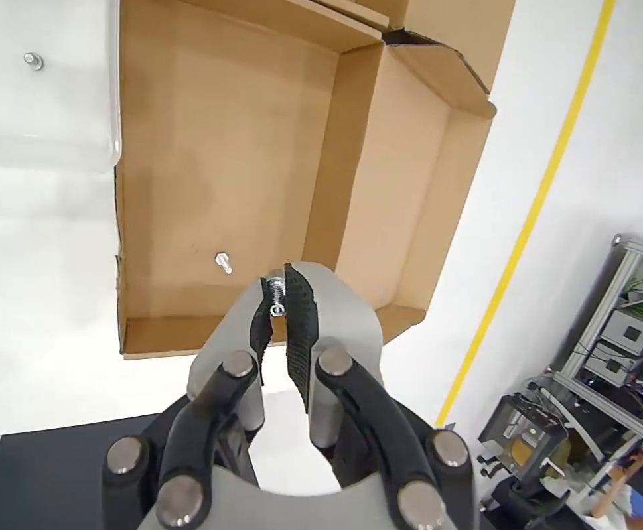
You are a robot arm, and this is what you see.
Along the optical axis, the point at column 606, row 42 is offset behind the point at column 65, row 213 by 127.1 cm.
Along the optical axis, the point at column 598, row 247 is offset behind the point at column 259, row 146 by 192.6 cm.
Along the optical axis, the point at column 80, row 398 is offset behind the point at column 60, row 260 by 5.3 cm.
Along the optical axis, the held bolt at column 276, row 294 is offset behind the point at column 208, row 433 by 5.8 cm.
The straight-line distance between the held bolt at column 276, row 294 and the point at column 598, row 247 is 291.4 cm.
